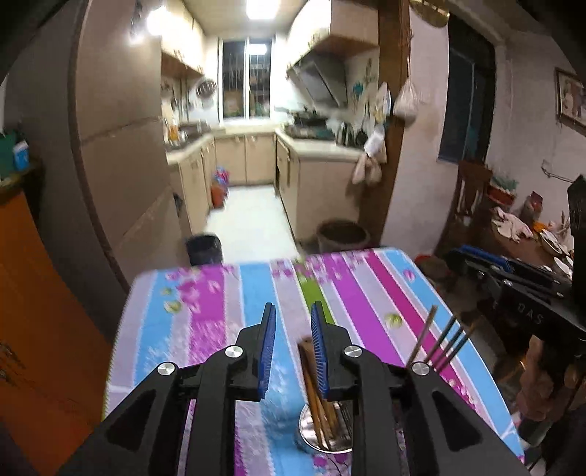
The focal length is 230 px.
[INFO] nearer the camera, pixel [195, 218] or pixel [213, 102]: Pixel [195, 218].
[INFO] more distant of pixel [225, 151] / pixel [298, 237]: Pixel [225, 151].
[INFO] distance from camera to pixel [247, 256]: 1.82 m.
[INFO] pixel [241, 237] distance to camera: 2.04 m.
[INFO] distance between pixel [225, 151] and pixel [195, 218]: 1.34 m.
